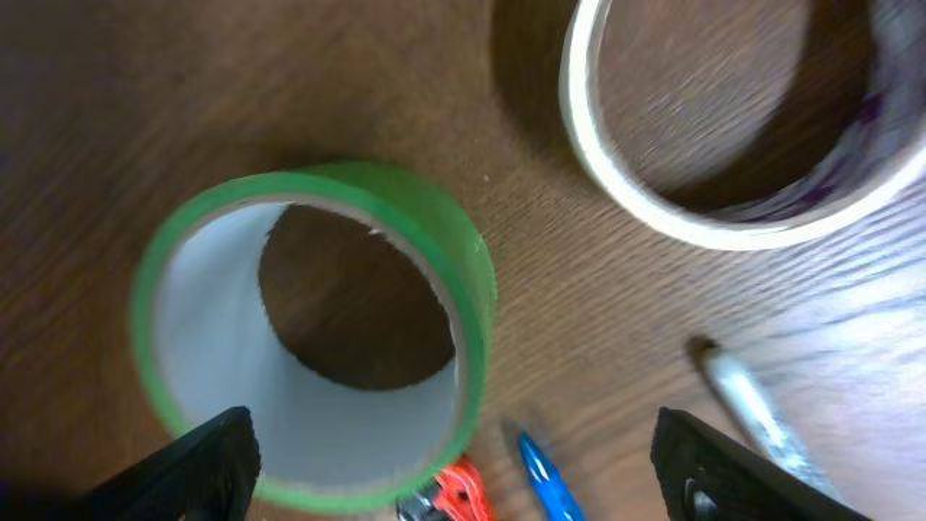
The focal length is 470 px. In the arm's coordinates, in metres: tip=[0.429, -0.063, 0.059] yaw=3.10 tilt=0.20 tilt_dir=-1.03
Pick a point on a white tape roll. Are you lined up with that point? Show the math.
White tape roll: at (724, 123)
Spot straight below the gripper: (466, 389)
Gap right in the picture ≈ 0.068 m
Gap up in the picture ≈ 0.062 m
Picture right, in the arm's axes = (cos(yaw), sin(yaw)) = (cos(3.10), sin(3.10)) = (-0.999, 0.042)
Picture up, in the arm's axes = (-sin(yaw), cos(yaw)) = (-0.042, -0.999)
Move = gap right * picture right + gap up * picture up = 0.068 * (-0.999, 0.042) + 0.062 * (-0.042, -0.999) = (-0.071, -0.059) m
Goal = tip + move = (0.429, -0.063) + (-0.071, -0.059) = (0.358, -0.122) m
Distance to move = sqrt((-0.071)^2 + (-0.059)^2) = 0.092 m
Lined up (within 0.02 m)? 0.092 >= 0.02, so no
